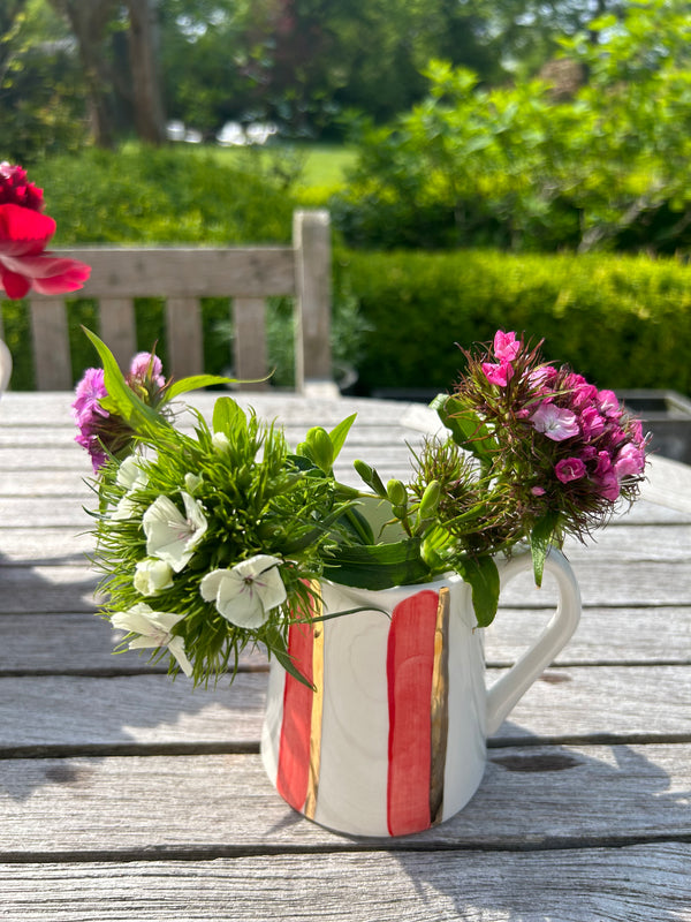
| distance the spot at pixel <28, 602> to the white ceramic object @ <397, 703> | 0.219 m. |
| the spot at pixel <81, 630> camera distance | 0.596 m. |
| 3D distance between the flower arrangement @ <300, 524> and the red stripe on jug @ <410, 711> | 0.089 m. |
